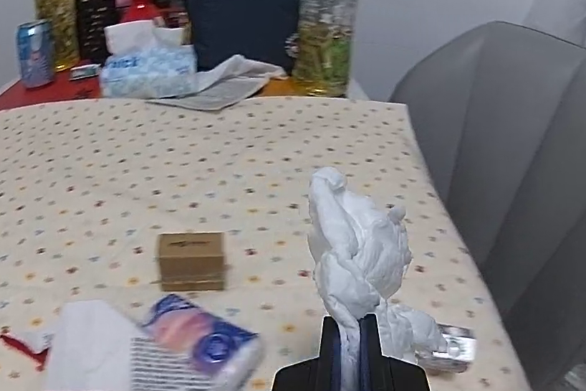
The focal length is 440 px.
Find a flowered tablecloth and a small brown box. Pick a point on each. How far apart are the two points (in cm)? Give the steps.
Flowered tablecloth: pixel (59, 189), depth: about 36.2 cm
Small brown box: pixel (192, 261), depth: about 27.5 cm
Difference in the image plane: about 18.5 cm
Depth difference = 36.2 - 27.5 = 8.7 cm
Straight-line distance = sqrt(difference in the image plane^2 + depth difference^2) = sqrt(18.5^2 + 8.7^2) = 20.4 cm
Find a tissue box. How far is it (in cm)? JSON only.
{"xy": [149, 71], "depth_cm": 53.7}
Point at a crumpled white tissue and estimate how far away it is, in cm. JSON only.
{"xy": [360, 254], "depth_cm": 13.0}
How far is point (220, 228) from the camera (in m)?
0.349
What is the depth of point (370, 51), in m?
1.036
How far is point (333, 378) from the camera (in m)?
0.094
